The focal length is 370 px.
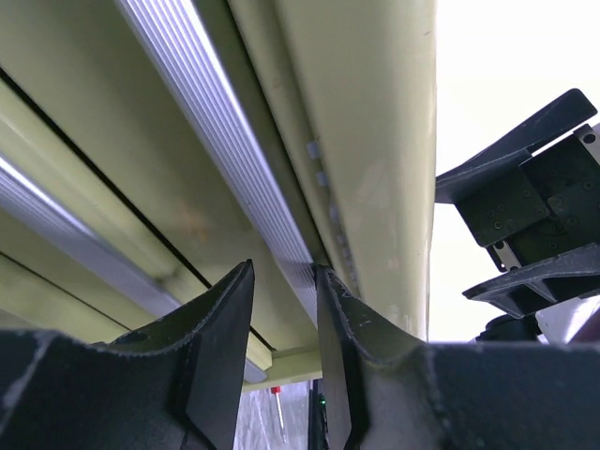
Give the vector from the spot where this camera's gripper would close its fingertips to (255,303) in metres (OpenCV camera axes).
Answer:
(-0.016, 0.022, 0.041)

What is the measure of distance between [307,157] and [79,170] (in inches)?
2.88

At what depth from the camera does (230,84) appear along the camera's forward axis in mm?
92

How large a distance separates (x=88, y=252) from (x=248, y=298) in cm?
5.9

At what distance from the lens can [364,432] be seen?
61 millimetres

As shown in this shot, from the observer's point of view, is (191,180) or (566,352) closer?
(566,352)

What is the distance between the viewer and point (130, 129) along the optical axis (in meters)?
0.11

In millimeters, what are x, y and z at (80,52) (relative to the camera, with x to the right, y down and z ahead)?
(-57, -45, 94)

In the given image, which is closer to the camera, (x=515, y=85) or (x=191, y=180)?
(x=191, y=180)

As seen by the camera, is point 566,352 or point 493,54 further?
point 493,54

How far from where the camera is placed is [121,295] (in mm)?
167

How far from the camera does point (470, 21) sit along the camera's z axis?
677 millimetres

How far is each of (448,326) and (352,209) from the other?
91.0 cm

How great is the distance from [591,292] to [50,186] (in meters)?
0.28

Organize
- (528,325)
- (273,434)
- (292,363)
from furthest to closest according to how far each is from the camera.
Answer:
(528,325) > (273,434) > (292,363)

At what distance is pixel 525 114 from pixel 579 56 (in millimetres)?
123

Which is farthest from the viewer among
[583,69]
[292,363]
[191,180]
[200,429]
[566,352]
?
[583,69]

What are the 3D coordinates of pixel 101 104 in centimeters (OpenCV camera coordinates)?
(-5.7, -3.5, 10.5)

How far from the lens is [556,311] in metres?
0.43

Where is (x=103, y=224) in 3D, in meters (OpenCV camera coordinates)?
(-0.067, -0.001, 0.125)

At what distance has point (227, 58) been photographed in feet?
0.29

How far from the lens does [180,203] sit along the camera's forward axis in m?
0.14

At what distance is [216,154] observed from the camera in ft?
0.35

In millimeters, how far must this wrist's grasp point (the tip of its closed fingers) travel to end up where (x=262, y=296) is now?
42

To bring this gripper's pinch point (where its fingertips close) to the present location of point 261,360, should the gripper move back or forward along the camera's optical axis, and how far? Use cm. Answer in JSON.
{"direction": "forward", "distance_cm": 7.7}

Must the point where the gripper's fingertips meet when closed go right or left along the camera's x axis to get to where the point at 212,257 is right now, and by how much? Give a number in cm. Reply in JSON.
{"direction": "left", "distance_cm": 3.2}

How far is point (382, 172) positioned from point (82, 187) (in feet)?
0.32
